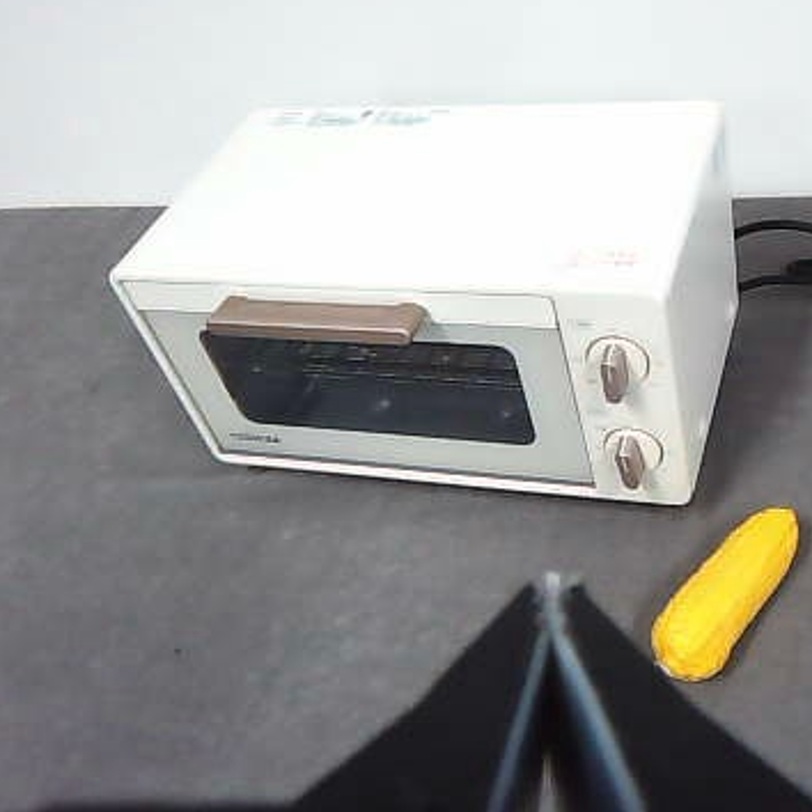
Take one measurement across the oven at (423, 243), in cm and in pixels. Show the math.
True size ≈ 26.2 cm
Edges: (421, 108), (427, 479)
Apparent size = √((427 - 421)² + (479 - 108)²) = 371 px
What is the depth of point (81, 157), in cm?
108.6
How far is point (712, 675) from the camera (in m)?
0.608
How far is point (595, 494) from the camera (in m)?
0.684
